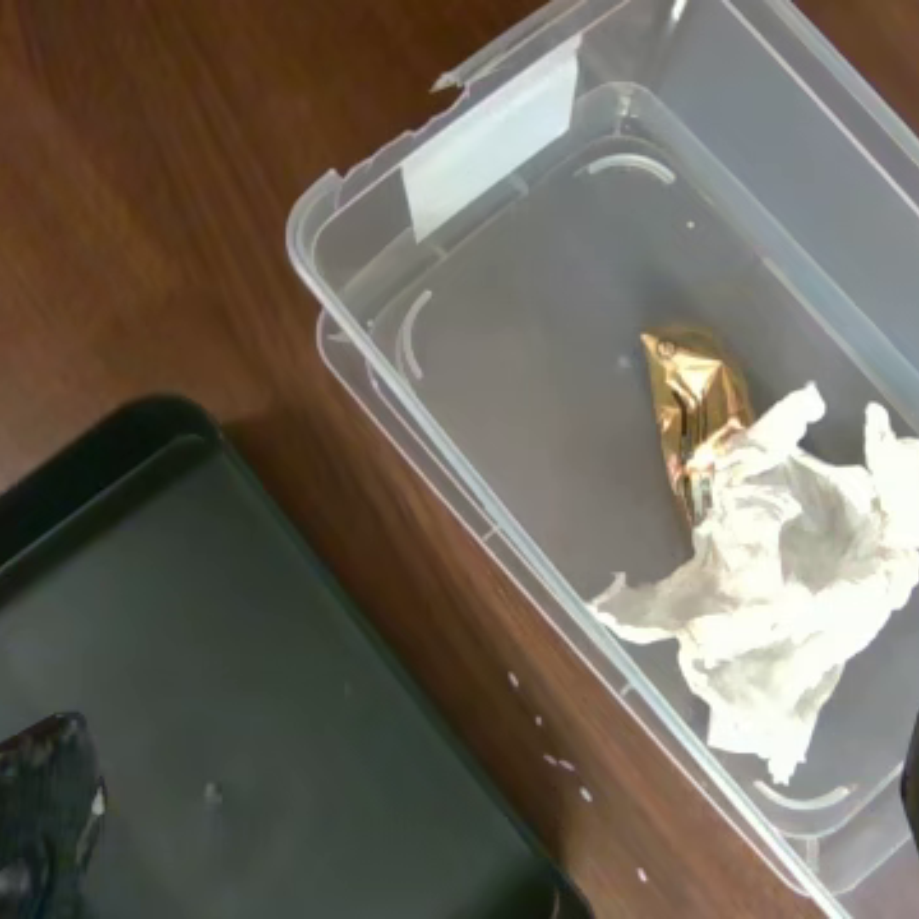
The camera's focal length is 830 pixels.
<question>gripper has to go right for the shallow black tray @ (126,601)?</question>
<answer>no</answer>
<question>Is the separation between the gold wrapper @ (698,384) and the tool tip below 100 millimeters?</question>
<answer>no</answer>
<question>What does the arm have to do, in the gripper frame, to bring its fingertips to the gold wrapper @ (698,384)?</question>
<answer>right 75 millimeters, down 46 millimeters, forward 242 millimeters</answer>
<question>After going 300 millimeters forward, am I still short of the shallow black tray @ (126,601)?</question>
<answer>no</answer>
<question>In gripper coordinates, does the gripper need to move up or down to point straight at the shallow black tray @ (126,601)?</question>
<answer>down</answer>
